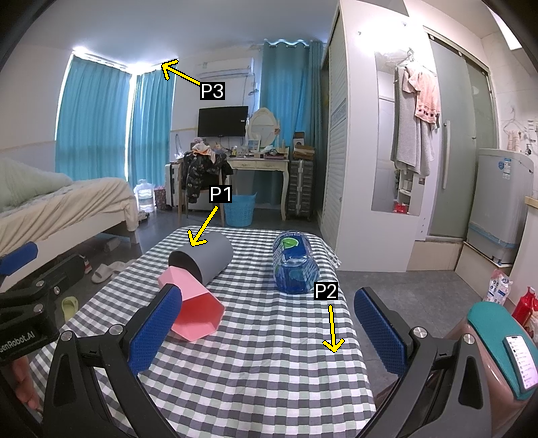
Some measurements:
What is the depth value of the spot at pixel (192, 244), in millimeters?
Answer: 304 mm
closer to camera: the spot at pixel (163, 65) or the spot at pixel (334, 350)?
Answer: the spot at pixel (334, 350)
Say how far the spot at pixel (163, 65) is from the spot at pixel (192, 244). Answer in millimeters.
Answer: 3951 mm
